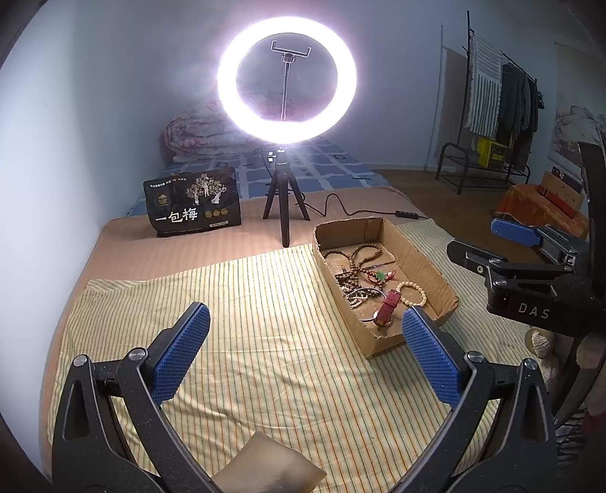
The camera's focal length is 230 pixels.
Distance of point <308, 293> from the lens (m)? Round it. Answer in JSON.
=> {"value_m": 0.39}
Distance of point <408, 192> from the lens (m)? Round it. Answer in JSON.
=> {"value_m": 1.59}
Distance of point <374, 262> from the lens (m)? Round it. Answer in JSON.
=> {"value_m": 0.45}
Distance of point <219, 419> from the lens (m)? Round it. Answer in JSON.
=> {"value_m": 0.21}
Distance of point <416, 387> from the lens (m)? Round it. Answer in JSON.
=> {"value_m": 0.25}
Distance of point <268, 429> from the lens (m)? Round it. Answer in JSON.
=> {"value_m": 0.21}
